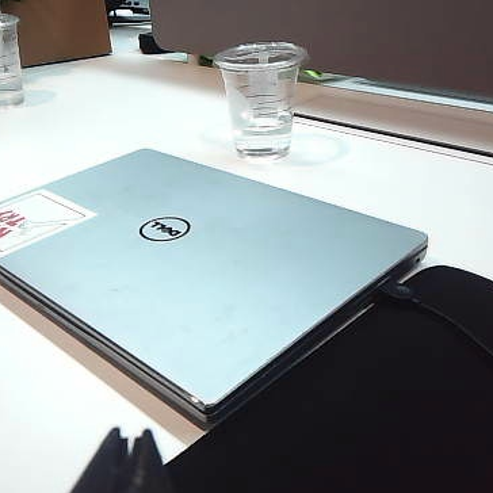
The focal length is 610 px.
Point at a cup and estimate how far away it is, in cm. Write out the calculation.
Location: (259, 71)
Edge pixels: (260, 42), (260, 157)
Apparent size = 157 - 42 = 115 px
Actual size ~ 12.0 cm
Distance = focal length * actual size / apparent size = 610 * 12.0 / 115 = 63.7 cm
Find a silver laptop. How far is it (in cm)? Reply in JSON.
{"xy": [205, 276], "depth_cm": 41.3}
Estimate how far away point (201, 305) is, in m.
0.384
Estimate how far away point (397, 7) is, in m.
0.750
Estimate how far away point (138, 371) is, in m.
0.347
